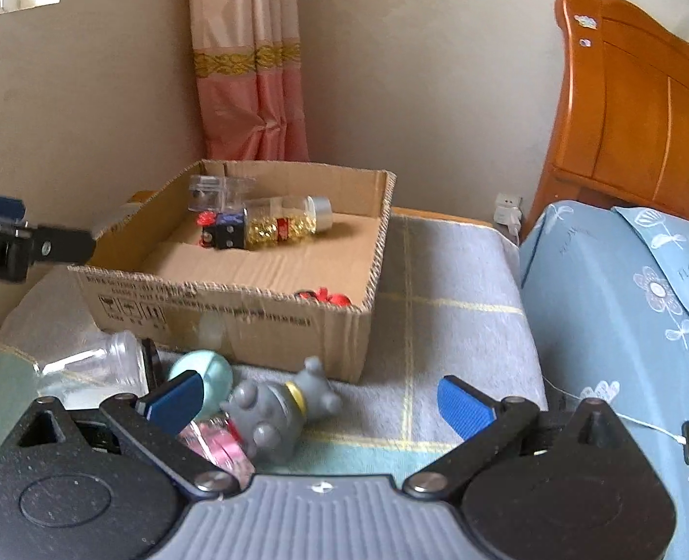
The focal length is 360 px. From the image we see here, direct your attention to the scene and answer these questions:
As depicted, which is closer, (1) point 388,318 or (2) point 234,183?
(1) point 388,318

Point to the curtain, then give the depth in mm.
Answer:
(252, 79), 645 mm

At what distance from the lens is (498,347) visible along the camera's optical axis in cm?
30.1

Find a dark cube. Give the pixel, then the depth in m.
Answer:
[227,235], 0.353 m

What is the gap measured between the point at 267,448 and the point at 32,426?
0.16 meters

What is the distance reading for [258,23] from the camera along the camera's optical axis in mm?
567

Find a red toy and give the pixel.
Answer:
[327,296]

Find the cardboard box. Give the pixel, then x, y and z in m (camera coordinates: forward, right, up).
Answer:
[247,299], at (0.225, -0.061, -0.012)

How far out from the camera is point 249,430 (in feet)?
0.66

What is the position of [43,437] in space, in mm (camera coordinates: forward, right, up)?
(60, -73, -38)

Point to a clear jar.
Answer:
(91, 365)

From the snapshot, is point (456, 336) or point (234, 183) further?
point (234, 183)

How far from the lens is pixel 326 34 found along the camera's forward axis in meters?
0.84

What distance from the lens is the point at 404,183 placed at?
109.5 centimetres

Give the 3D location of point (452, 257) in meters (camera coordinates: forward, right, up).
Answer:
(0.403, 0.124, 0.026)

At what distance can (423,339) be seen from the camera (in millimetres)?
306

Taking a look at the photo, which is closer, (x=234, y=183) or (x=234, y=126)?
(x=234, y=183)

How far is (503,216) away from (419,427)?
3.247 feet

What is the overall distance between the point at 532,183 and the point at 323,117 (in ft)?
2.21

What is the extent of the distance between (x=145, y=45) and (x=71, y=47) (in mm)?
192

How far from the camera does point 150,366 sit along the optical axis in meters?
0.23

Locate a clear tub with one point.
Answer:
(220,192)

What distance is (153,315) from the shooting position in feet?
0.82
